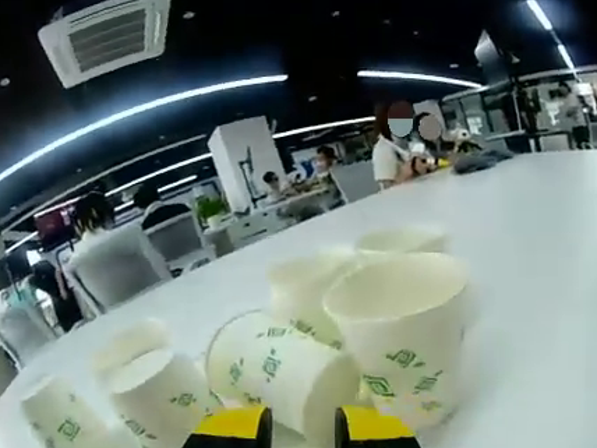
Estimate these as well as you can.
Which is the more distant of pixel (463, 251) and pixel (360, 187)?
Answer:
Pixel (360, 187), by depth.
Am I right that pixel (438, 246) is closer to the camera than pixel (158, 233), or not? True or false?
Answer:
True.
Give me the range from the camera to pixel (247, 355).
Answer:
It's about 5.9 inches away.
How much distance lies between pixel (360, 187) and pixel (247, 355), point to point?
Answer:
I'd say 63.1 inches.
